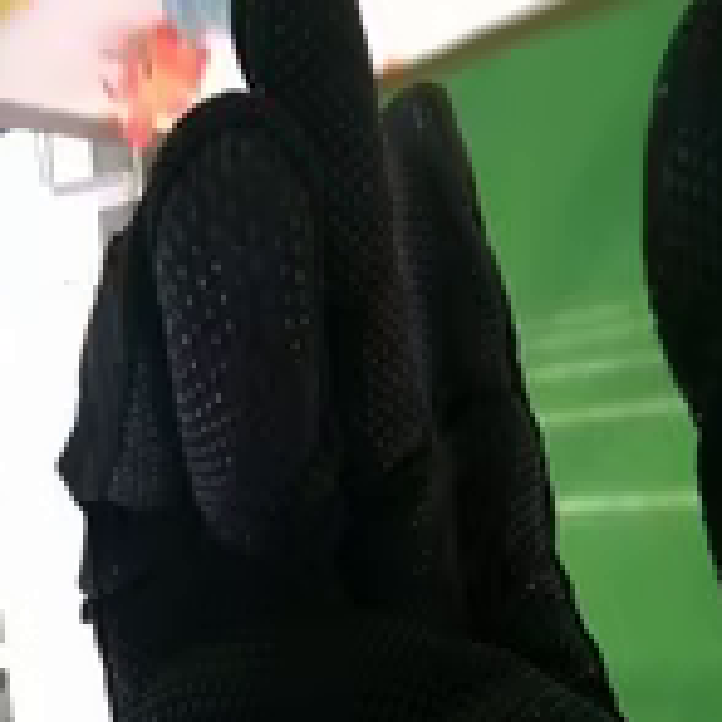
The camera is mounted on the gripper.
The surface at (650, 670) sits 1.21 m from the camera.
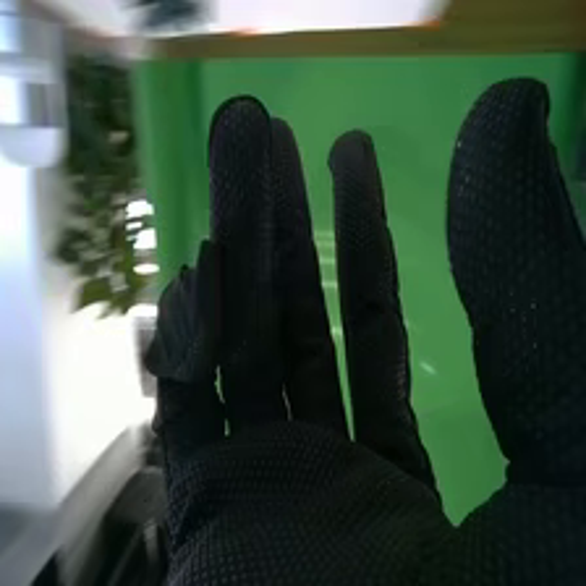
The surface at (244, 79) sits 1.15 m from the camera.
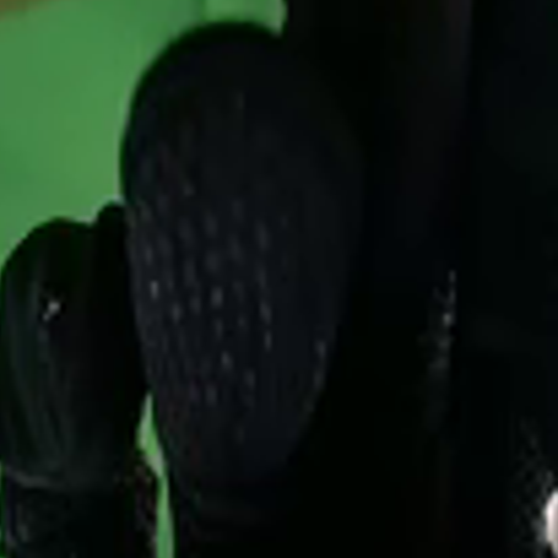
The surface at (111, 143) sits 1.25 m from the camera.
